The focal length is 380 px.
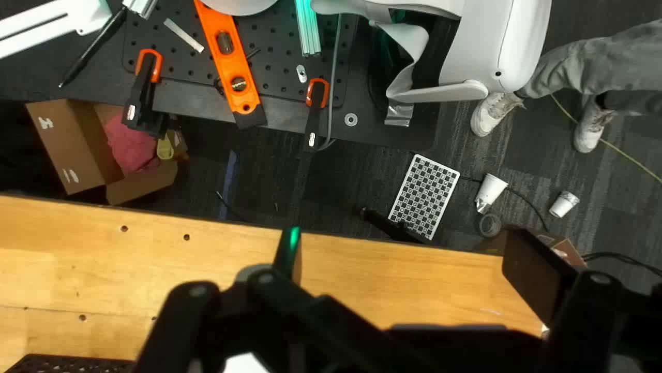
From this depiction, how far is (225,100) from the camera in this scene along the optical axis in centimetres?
53.5

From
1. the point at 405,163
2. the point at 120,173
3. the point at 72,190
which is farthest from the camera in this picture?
the point at 405,163

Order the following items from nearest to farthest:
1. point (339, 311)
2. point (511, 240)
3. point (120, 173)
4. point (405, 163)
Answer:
point (339, 311), point (511, 240), point (120, 173), point (405, 163)

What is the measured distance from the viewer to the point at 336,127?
559 mm

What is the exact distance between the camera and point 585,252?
159.0cm

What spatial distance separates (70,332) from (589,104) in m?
1.728

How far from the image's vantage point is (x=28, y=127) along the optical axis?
1.133 meters

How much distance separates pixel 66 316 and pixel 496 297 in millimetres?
610

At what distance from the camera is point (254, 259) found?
52.9 centimetres

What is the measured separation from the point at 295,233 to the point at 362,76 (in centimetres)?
45.0

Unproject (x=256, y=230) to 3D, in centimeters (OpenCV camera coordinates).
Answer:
(-10.5, 5.8, 52.6)

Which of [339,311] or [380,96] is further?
[380,96]

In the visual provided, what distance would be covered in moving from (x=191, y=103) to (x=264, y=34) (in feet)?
0.457

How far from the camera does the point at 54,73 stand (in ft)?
1.644

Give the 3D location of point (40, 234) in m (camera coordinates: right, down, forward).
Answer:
(-0.376, 0.059, 0.488)

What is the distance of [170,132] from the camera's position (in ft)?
3.647

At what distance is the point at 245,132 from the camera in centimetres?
134.9

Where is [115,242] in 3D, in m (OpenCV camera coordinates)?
(-0.287, 0.071, 0.502)

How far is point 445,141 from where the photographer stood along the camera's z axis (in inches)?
57.36

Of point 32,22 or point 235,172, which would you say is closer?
point 32,22

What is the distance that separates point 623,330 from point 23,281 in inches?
24.48

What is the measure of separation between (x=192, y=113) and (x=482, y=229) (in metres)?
1.276

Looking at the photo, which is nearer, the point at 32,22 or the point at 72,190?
the point at 32,22
